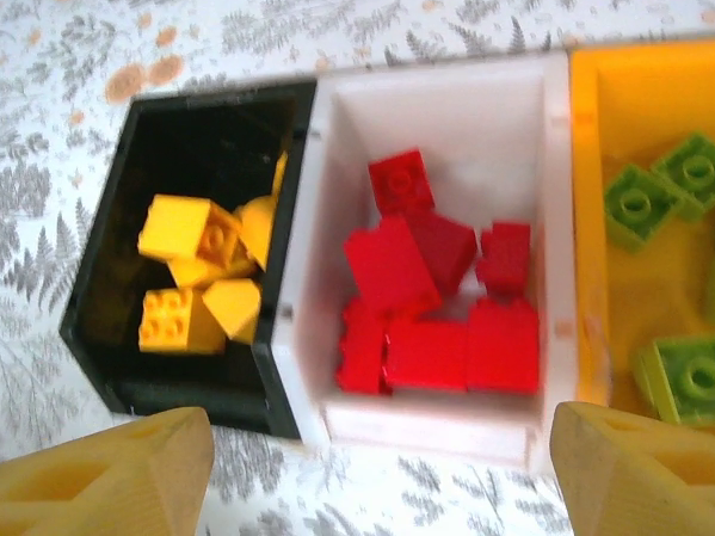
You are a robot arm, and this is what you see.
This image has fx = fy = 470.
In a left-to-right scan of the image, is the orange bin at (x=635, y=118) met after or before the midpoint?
after
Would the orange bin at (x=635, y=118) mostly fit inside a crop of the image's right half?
yes
